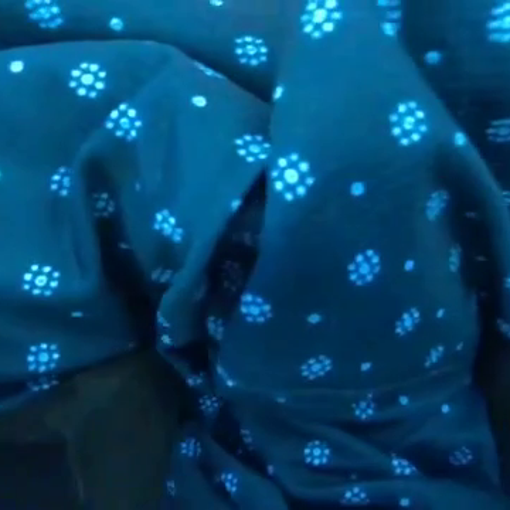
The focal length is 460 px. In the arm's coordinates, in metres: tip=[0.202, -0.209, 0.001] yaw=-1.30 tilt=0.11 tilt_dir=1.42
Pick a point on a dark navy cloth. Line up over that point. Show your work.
Dark navy cloth: pixel (264, 186)
Going straight down, the gripper lands at: (333, 338)
Gap right in the picture: about -0.012 m
Gap up in the picture: about 0.040 m
Picture right, in the arm's axes = (cos(yaw), sin(yaw)) = (cos(-1.30), sin(-1.30)) = (0.267, -0.964)
Picture up, in the arm's axes = (-sin(yaw), cos(yaw)) = (0.964, 0.267)
Move = gap right * picture right + gap up * picture up = -0.012 * (0.267, -0.964) + 0.040 * (0.964, 0.267) = (0.035, 0.022) m
New position = tip + move = (0.202, -0.209) + (0.035, 0.022) = (0.237, -0.187) m
Distance to move = sqrt(0.035^2 + 0.022^2) = 0.041 m
Lined up already (within 0.02 m)? 0.041 >= 0.02, so no
